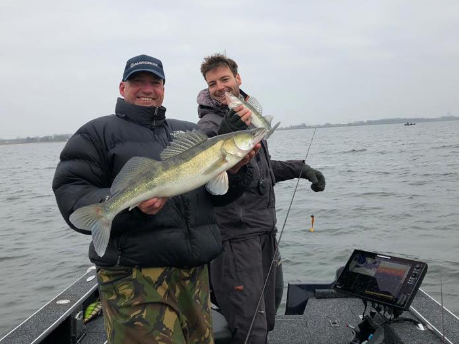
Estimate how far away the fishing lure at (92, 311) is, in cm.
461.3
